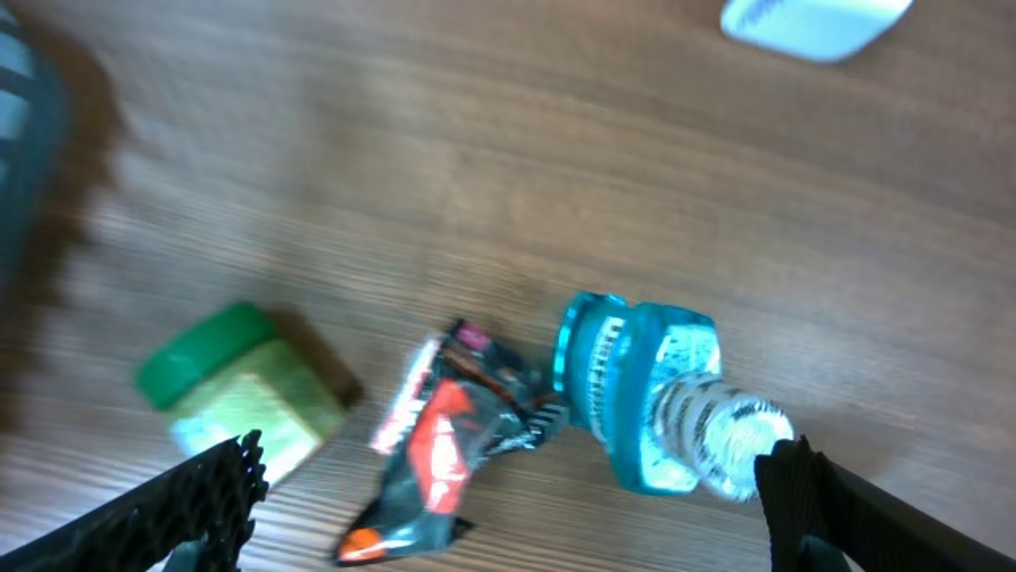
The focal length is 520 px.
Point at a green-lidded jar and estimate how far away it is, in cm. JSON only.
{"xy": [227, 380], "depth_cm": 23.7}
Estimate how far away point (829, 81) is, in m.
0.336
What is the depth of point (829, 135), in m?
0.338
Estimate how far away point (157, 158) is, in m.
0.291
